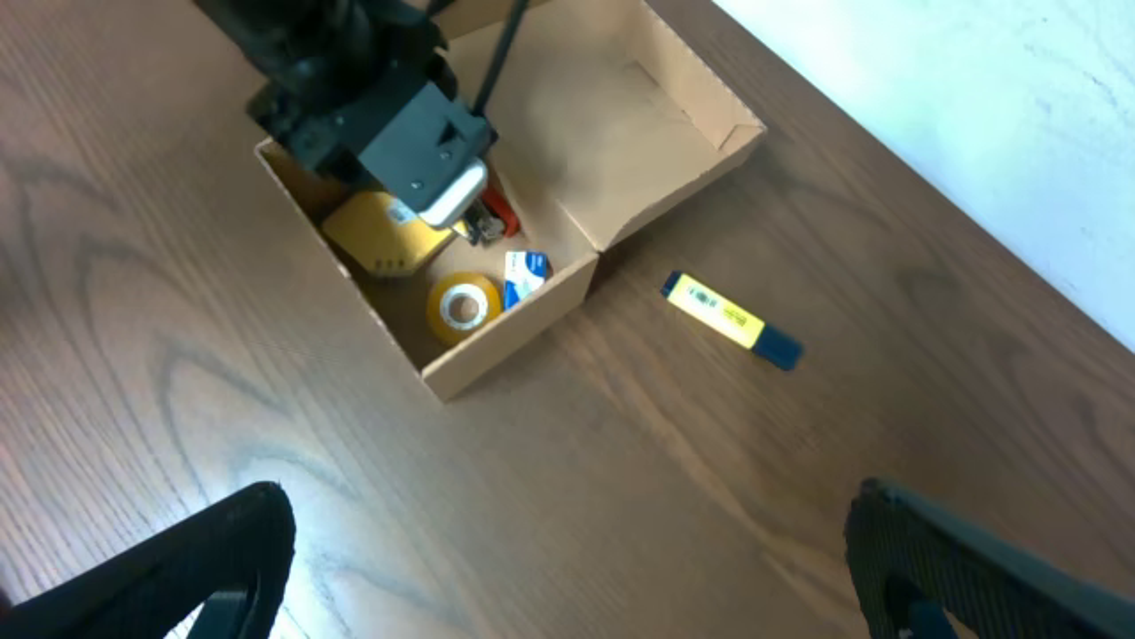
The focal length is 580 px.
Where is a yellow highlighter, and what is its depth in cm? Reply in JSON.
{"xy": [692, 295], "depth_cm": 45.1}
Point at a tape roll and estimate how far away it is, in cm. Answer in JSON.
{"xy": [463, 309], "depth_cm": 43.8}
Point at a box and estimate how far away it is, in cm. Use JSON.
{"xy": [621, 121], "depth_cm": 40.5}
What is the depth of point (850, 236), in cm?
49.2
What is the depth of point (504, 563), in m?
0.397
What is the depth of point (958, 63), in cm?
43.9
